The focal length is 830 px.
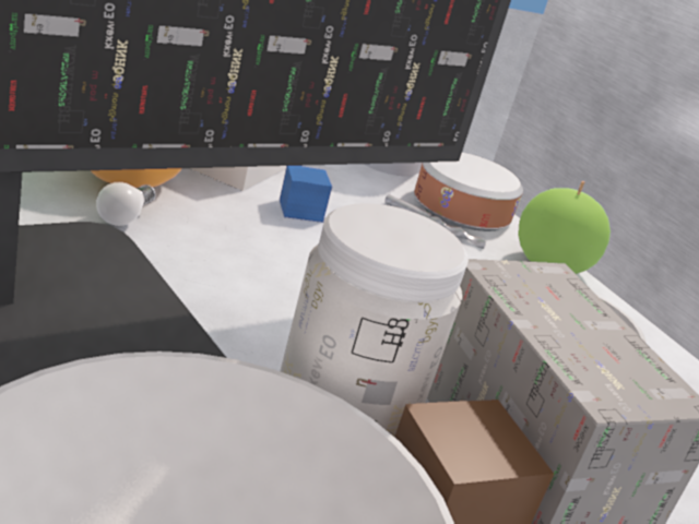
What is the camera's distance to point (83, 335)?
40.2cm

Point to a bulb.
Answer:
(122, 202)

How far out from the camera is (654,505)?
0.36 meters

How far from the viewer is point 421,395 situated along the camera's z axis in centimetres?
37.3

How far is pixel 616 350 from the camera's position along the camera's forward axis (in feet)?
1.22

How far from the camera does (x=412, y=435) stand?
345 mm

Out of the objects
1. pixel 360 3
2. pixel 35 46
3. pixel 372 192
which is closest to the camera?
pixel 35 46

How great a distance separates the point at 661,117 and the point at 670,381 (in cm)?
63.8

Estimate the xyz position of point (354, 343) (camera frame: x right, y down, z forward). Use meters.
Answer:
(0.002, 0.034, 0.347)

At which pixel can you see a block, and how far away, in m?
(476, 460), 0.329 m

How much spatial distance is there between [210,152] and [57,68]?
0.09 m

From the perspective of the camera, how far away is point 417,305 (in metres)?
0.34

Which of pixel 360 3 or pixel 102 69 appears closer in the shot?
pixel 102 69

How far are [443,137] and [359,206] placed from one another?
0.15 m

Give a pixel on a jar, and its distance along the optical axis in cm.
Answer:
(376,309), 33.9 cm

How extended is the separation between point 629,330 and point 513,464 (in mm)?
102

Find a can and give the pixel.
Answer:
[469,192]

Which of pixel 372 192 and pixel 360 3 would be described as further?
pixel 372 192

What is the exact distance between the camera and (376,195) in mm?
669

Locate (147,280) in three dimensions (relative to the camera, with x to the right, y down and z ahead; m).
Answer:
(-0.109, 0.010, 0.459)

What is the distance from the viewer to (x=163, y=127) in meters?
0.40
